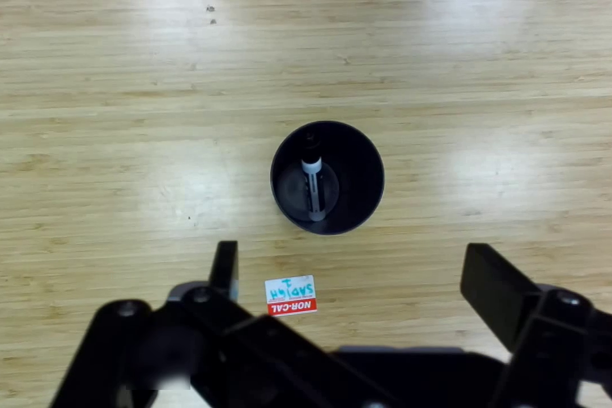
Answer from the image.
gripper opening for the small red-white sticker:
2.1 inches.
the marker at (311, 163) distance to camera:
13.7 inches.
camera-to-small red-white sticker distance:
17.3 inches.
